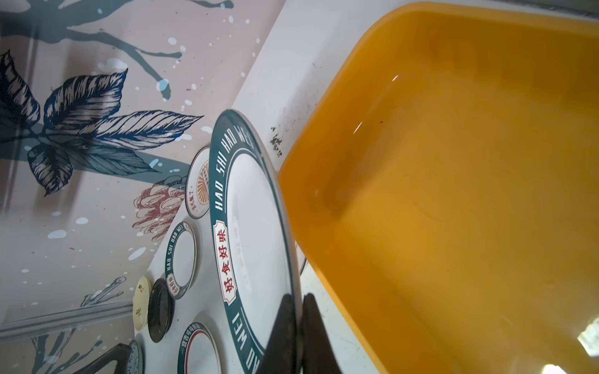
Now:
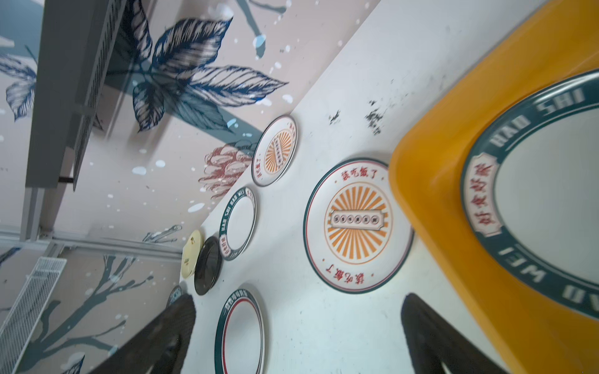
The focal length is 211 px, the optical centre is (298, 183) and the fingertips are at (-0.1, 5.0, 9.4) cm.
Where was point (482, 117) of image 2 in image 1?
[334, 139]
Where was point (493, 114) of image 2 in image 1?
[341, 135]
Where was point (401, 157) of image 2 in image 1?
[283, 177]
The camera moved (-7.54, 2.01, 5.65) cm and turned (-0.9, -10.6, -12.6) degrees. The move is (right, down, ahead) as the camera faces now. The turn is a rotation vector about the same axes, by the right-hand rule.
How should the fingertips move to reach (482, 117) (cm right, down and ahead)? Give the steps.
In image 1: (334, 139)
Lens distortion: small
With the camera's turn undone = (334, 139) rotated by (0.9, 10.6, 12.6) degrees = (386, 147)
Shift in x = 386 - 482 = -96 px
Pixels from centre = 386 - 298 = 88 px
Depth = (focal length * move right - pixels from centre * move ahead) / shift = (211 * (-7.54) - 88 * 5.65) / (-96) = (-1590.94 - 497.2) / (-96) = -2088.14 / (-96) = 21.8 cm
Right of the camera: about 19.2 cm
Down from the camera: about -6.4 cm
Offset = (right, down, depth) - fingertips = (19.2, -6.4, 21.8) - (-0.1, 5.0, 9.4) = (19.3, -11.4, 12.4) cm
If I closed now, would that point be between the fingertips? no
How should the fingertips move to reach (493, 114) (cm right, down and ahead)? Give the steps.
In image 1: (341, 135)
Lens distortion: small
With the camera's turn undone = (341, 135) rotated by (0.9, 10.6, 12.6) degrees = (394, 144)
Shift in x = 394 - 493 = -99 px
Pixels from centre = 394 - 298 = 96 px
Depth = (focal length * move right - pixels from centre * move ahead) / shift = (211 * (-7.54) - 96 * 5.65) / (-99) = (-1590.94 - 542.4) / (-99) = -2133.34 / (-99) = 21.5 cm
Right of the camera: about 20.0 cm
Down from the camera: about -6.7 cm
Offset = (right, down, depth) - fingertips = (20.0, -6.7, 21.5) - (-0.1, 5.0, 9.4) = (20.1, -11.7, 12.1) cm
If I closed now, would that point be between the fingertips? no
